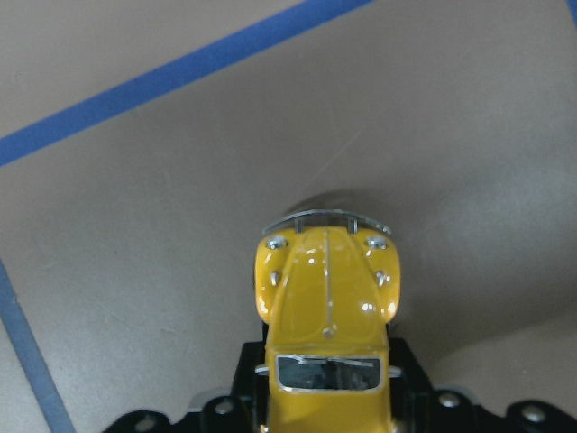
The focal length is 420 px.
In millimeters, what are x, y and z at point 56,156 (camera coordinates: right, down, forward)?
(-91, -24, 162)

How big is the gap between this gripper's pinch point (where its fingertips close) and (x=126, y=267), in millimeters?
85

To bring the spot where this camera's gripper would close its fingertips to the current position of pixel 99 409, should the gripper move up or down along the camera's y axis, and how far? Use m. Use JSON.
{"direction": "down", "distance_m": 0.019}

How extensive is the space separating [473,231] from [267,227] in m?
0.07

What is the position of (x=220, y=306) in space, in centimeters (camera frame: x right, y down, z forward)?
(-2.7, 3.4, 16.1)

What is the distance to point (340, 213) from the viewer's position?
0.497ft

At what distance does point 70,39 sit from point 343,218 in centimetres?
12.4

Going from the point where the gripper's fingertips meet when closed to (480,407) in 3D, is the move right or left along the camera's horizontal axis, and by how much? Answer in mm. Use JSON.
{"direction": "right", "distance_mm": 38}

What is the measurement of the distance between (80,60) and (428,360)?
0.17 metres

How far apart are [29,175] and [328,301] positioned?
126mm

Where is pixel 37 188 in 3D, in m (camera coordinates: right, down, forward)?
(-0.099, -0.012, 0.163)

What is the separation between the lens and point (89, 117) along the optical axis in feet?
0.52

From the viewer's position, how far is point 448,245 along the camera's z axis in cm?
15.3

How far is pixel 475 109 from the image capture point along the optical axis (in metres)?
0.15

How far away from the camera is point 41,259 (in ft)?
0.54

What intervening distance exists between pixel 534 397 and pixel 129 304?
157mm

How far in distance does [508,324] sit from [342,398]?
7.5 cm

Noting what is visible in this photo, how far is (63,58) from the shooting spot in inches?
6.27

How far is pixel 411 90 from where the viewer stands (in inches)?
5.93

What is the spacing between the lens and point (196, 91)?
156 mm

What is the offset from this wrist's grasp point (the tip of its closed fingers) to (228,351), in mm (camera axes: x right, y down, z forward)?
(-37, -6, 2)

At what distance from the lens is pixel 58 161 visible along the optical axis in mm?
162
